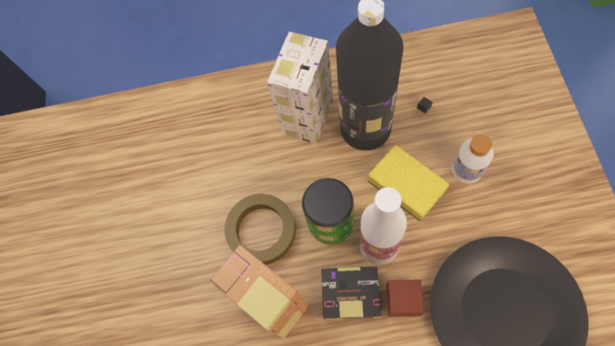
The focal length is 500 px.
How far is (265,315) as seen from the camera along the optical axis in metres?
0.608

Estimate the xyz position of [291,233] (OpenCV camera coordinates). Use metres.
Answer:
(-0.025, 0.095, 0.790)

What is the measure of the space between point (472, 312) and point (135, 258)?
0.535m

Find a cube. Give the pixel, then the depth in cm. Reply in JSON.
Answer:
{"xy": [405, 298], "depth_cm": 71.6}

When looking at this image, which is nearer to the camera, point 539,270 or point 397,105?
point 539,270

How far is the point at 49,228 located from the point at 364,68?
1.971 feet

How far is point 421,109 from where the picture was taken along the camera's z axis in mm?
867

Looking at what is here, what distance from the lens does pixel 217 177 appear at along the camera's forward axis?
0.862 metres

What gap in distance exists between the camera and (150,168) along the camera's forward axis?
2.886ft

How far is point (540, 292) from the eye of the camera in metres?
0.744

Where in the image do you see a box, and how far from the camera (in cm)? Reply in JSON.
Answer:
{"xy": [302, 87], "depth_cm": 71.2}

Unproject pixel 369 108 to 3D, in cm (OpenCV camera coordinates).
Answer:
(8.9, -9.2, 72.0)

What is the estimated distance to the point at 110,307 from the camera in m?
0.795

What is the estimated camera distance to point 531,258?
2.478 feet

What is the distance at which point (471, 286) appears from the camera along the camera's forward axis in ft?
2.479

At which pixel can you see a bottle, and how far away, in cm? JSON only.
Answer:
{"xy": [368, 76], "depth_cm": 64.2}

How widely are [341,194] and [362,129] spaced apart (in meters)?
0.125

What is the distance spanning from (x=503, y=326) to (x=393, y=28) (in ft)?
1.482

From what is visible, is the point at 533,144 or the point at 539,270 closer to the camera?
the point at 539,270

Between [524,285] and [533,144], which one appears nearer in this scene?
[524,285]
